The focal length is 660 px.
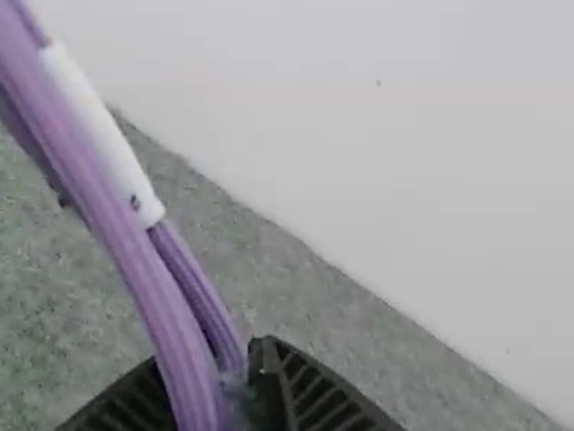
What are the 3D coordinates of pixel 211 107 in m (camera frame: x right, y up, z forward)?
(-0.052, 0.074, 0.455)

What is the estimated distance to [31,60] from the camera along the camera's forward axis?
0.084 m

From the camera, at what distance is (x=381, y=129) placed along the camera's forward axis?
0.456 metres

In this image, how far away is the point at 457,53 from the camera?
1.392 ft

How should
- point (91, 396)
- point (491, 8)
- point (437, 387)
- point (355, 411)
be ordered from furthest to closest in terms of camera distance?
point (437, 387) > point (491, 8) > point (91, 396) > point (355, 411)

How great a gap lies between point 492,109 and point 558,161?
0.209ft

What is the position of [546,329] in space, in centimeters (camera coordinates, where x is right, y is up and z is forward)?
(21.2, -9.3, 53.7)

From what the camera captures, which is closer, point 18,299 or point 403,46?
point 18,299

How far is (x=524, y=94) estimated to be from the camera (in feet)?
1.429

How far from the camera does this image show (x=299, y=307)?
42.0cm

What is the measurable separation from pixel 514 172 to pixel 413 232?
0.084 m

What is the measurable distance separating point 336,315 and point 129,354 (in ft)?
0.560

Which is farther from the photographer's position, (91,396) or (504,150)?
(504,150)

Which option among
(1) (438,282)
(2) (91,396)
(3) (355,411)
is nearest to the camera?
(3) (355,411)

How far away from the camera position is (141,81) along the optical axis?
449 mm

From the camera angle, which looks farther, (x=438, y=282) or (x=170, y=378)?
(x=438, y=282)

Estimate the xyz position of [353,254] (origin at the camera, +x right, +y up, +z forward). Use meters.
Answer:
(0.052, -0.030, 0.509)

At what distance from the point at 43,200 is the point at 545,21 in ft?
1.029

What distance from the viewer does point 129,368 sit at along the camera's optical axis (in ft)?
0.991

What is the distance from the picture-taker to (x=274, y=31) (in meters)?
0.425

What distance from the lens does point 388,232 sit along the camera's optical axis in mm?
499

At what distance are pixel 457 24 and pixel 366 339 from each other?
0.695ft

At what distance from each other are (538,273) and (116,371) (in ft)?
1.133
